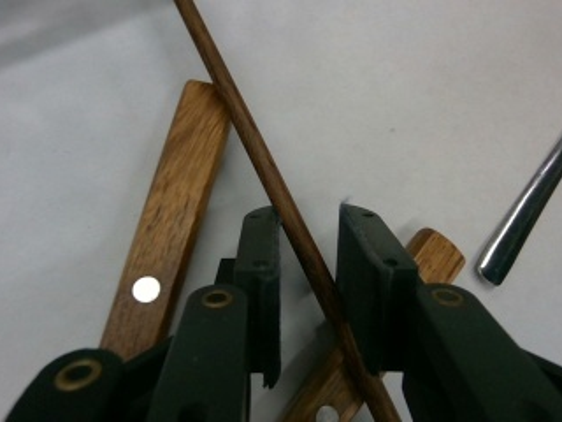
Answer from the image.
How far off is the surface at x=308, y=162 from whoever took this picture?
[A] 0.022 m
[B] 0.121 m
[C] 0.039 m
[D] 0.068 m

[B] 0.121 m

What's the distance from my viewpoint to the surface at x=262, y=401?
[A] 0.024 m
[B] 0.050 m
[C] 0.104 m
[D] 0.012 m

[C] 0.104 m

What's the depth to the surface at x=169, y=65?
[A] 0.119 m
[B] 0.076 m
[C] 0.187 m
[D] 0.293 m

[A] 0.119 m

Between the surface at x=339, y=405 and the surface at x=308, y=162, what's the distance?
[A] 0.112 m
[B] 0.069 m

[B] 0.069 m

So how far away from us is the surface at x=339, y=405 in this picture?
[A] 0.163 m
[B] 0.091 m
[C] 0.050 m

[B] 0.091 m

